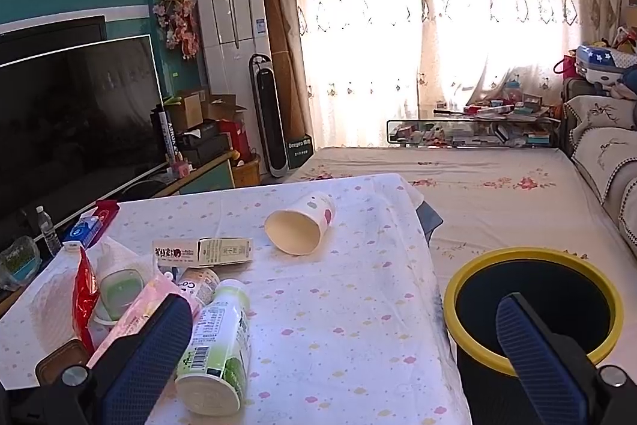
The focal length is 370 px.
Suppose a robot must pull the yellow-rimmed trash bin at (572,296), not push it, so it ends up further off-centre in the image. Which side of the yellow-rimmed trash bin at (572,296) should the gripper hold, right or left? Answer: right
Which side edge of the image, right or left, would the yellow-rimmed trash bin at (572,296) reach if pushed sideways along the longest route out? Answer: left
